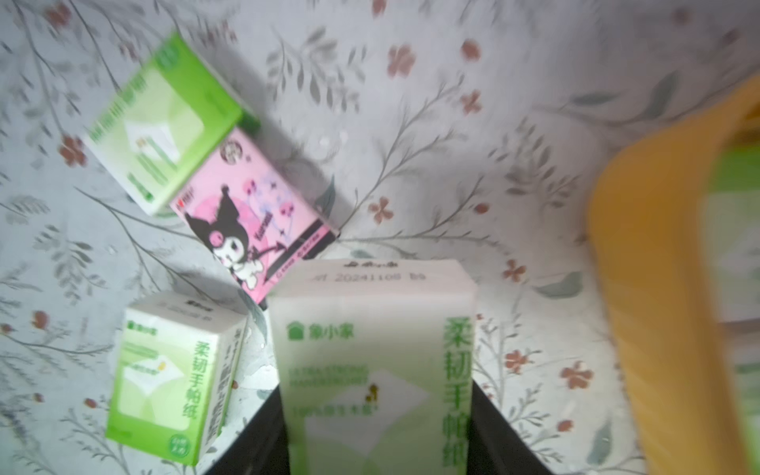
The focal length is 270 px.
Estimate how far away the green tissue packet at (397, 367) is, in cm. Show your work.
True size ≈ 4.8 cm
Edge pixels: (276, 367), (471, 367)
Size in pixels = 471 - 276 = 195 px
Distance from the camera = focal length × true size / size in pixels = 270 × 4.8 / 195 = 6.6 cm
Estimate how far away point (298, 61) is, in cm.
15.6
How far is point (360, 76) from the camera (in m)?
0.154
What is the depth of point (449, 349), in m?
0.065
